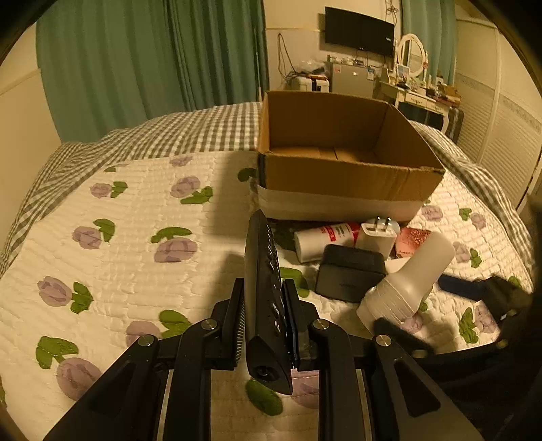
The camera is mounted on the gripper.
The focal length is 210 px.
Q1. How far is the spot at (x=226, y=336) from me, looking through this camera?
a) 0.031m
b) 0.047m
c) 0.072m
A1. c

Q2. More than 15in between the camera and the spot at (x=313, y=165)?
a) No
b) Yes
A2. a

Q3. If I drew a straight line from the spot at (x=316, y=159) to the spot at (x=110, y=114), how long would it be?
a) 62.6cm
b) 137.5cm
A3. b

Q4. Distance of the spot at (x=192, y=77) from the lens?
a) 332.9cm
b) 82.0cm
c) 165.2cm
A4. c

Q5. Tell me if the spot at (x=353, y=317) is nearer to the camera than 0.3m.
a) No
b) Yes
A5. b

